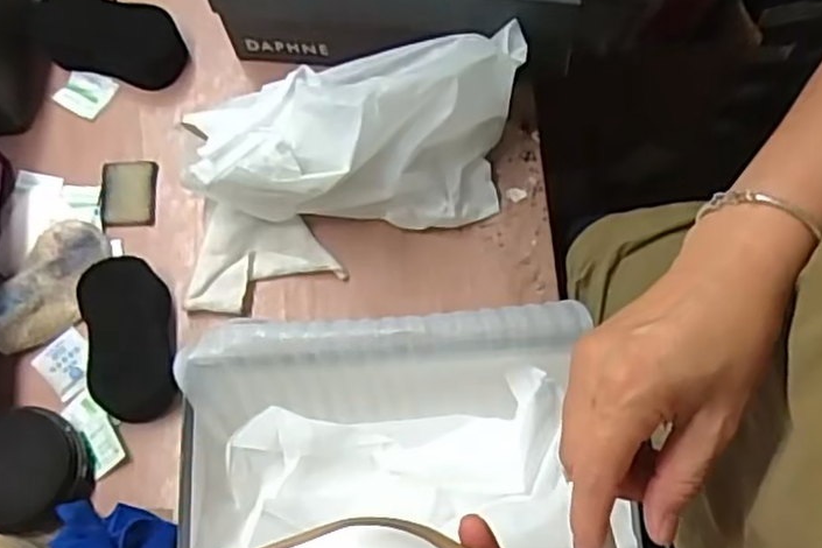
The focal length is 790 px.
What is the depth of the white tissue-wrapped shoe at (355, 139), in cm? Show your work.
Opposite edges: (187, 181), (509, 111)
Physical size across the view ≈ 26.1 cm
Apparent size = √((509 − 187)² + (181 − 111)²) = 330 px
Depth = focal length × physical size ÷ apparent size = 790 × 26.1 ÷ 330 = 62.5 cm
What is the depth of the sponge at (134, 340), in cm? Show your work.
Opposite edges: (120, 256), (140, 425)
Physical size across the view ≈ 13.4 cm
Apparent size = √((140 − 120)² + (425 − 256)²) = 170 px
Depth = focal length × physical size ÷ apparent size = 790 × 13.4 ÷ 170 = 62.3 cm
